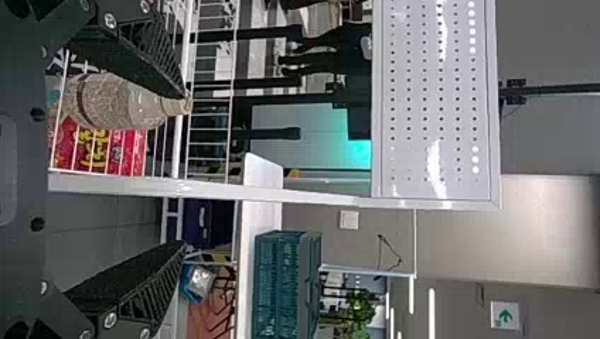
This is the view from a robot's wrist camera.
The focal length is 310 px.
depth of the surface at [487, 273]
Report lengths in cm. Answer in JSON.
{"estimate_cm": 193.3}
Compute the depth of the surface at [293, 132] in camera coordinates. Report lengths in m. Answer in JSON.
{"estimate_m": 1.758}
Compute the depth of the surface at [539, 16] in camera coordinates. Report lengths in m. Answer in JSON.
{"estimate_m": 2.413}
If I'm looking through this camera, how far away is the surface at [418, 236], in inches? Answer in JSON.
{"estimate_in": 80.1}
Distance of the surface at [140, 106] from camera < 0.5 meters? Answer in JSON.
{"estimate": true}
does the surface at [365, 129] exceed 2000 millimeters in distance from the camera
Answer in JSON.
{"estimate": false}
